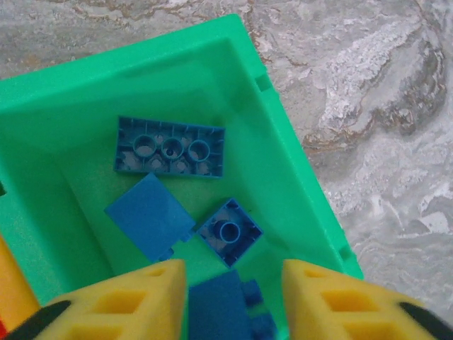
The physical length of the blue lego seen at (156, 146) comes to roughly 0.062 meters.
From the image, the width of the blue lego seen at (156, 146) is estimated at 0.031 meters.
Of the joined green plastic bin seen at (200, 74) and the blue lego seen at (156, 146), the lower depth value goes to the joined green plastic bin.
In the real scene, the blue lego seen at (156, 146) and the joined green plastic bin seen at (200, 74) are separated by 0.050 meters, point to point.
